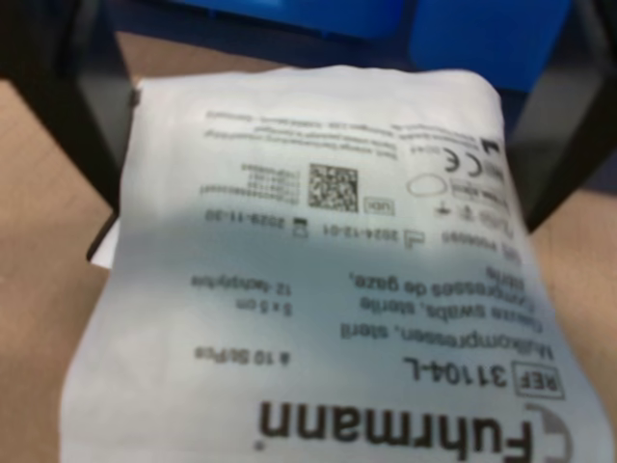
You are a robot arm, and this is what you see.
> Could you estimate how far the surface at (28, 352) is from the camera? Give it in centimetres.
approx. 10.4 centimetres
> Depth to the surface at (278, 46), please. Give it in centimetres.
approx. 17.8 centimetres
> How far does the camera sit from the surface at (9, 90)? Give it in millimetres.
approx. 154 millimetres
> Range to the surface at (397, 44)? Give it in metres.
approx. 0.181 metres
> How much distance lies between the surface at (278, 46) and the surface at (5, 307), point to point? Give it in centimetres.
approx. 10.7 centimetres
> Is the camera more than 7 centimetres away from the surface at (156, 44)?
yes
